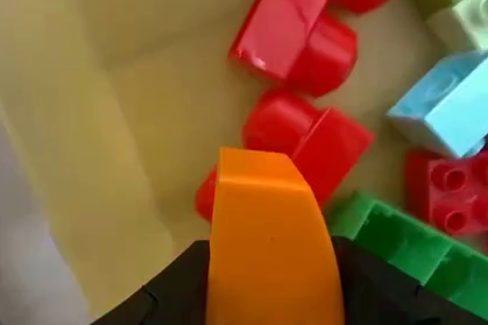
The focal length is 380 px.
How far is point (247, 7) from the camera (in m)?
0.146
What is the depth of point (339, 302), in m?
0.085
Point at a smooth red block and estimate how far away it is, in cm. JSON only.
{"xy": [291, 128], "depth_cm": 13.0}
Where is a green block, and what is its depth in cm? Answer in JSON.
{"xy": [454, 270], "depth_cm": 13.6}
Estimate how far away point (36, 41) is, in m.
0.150
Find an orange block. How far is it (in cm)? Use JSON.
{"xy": [276, 309], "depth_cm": 8.1}
